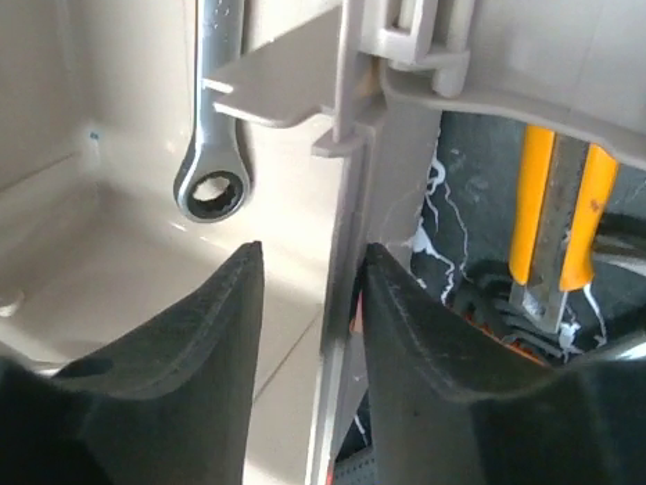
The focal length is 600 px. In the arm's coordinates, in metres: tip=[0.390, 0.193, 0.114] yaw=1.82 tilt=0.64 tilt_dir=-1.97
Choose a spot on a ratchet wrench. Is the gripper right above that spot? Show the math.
Ratchet wrench: at (211, 184)
Going straight down, the gripper lands at: (423, 117)
Error right in the picture ~ -0.099 m
Error up in the picture ~ -0.054 m
Picture right, in the arm's axes = (cos(yaw), sin(yaw)) = (cos(1.82), sin(1.82)) = (-0.247, 0.969)
Picture up, in the arm's axes = (-sin(yaw), cos(yaw)) = (-0.969, -0.247)
Move = error right * picture right + error up * picture up = -0.099 * (-0.247, 0.969) + (-0.054) * (-0.969, -0.247) = (0.077, -0.083) m
New position = tip + move = (0.390, 0.193) + (0.077, -0.083) = (0.467, 0.110) m
Distance to move = sqrt(0.077**2 + (-0.083)**2) = 0.113 m
Lined up (within 0.02 m)? 0.113 >= 0.02, so no
